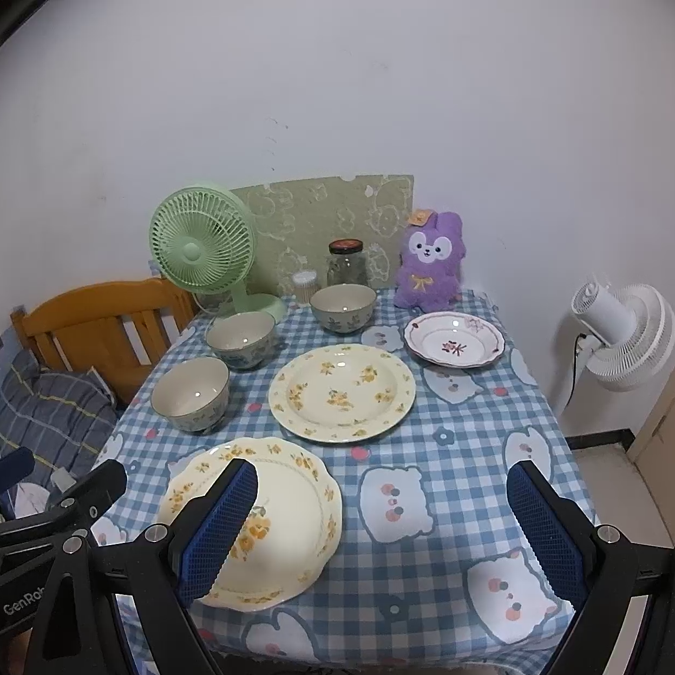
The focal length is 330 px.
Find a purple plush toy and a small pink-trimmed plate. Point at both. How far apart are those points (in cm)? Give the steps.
Purple plush toy: pixel (433, 250), depth ≈ 64.0 cm
Small pink-trimmed plate: pixel (457, 340), depth ≈ 60.1 cm
Difference across the image ≈ 19.2 cm
Depth difference = 64.0 − 60.1 = 3.9 cm
Total distance = √(difference across the image² + depth difference²) = √(19.2² + 3.9²) = 19.6 cm
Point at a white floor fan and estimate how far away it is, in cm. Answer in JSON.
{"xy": [631, 321], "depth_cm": 62.0}
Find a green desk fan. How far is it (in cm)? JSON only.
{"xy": [201, 230], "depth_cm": 46.1}
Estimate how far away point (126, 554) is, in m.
0.058
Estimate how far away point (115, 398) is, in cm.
88.6
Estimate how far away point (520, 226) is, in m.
0.691
